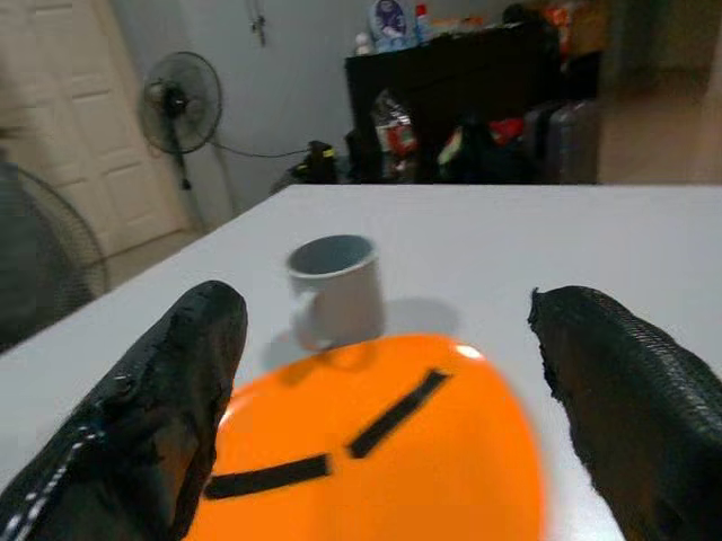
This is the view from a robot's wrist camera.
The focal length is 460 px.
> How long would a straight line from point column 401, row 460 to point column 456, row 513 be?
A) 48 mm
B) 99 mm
A) 48 mm
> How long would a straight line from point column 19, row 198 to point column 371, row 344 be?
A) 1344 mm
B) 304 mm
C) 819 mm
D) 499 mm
C) 819 mm
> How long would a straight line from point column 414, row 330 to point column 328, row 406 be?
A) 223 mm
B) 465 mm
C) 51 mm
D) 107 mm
D) 107 mm
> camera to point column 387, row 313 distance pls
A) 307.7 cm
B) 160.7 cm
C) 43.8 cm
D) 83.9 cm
C) 43.8 cm
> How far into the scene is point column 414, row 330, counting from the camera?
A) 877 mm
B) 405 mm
B) 405 mm
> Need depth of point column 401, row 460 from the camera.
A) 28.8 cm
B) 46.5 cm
A) 28.8 cm
